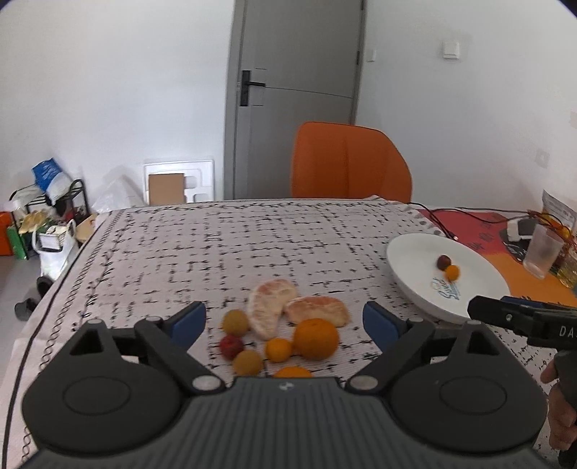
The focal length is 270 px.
Query: Is pixel (74, 163) in front of pixel (367, 441), as seen from the camera?
Result: no
Query: Tell me which of pixel (414, 107) and pixel (95, 417) sits nearer to the lens.
Result: pixel (95, 417)
Query: Distance of pixel (348, 56) from the lens, in cm? Leave out the unit.
Result: 148.5
Query: For the log: distance between pixel (95, 417) and pixel (227, 246), in cm? Leave out the unit.
Result: 36.3
Query: How far does the camera sit from pixel (227, 246), in cm? Leave out the unit.
Result: 39.6
Query: Quick one: depth of pixel (274, 323), in cm? Leave out the unit.
Result: 26.6
Query: In three-dimensional space, how far apart are pixel (348, 56) and pixel (414, 107), in cm? Leave out the unit.
Result: 70.1
